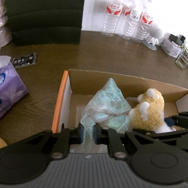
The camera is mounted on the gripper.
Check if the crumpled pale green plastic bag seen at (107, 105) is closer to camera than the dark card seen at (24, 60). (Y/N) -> Y
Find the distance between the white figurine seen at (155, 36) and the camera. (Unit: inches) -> It's 15.1 inches away.
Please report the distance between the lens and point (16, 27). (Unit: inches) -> 9.4 inches from the camera.
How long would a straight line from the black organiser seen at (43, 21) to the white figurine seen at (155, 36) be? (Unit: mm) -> Approximately 451 millimetres.
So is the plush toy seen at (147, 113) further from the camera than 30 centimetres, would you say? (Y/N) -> N
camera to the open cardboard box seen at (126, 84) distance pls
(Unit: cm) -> About 20.6 centimetres.
